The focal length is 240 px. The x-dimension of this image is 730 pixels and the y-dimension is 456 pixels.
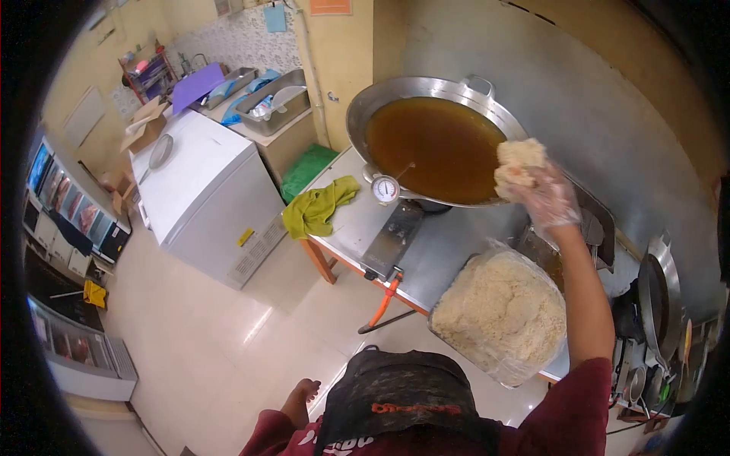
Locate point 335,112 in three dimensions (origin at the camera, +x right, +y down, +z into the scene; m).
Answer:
(-0.237, -0.583, 1.061)

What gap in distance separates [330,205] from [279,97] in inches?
35.80

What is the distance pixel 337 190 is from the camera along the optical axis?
765 millimetres

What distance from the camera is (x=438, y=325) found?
535mm

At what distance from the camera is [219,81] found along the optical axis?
3.976 feet

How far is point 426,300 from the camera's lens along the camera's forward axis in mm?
669

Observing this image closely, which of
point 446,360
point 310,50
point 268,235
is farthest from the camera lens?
point 268,235

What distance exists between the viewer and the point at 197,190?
2.647 ft

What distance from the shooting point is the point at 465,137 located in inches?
29.45

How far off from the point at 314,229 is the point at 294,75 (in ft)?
3.586

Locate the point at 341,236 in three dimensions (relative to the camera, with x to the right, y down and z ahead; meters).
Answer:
(-0.128, 0.026, 0.721)

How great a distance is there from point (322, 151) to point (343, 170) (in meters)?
0.706

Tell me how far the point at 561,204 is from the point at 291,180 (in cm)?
113.2

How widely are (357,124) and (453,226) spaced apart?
45.0cm

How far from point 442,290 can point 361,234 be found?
12.05 inches

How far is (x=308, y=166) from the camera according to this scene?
1.249m

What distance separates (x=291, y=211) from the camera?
2.392 ft

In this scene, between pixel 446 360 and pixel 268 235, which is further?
pixel 268 235

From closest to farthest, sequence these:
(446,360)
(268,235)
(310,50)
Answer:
(446,360), (310,50), (268,235)

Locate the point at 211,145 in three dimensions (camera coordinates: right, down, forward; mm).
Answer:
(-906, -438, 944)

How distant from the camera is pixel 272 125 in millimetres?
1006

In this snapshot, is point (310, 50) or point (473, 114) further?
point (310, 50)
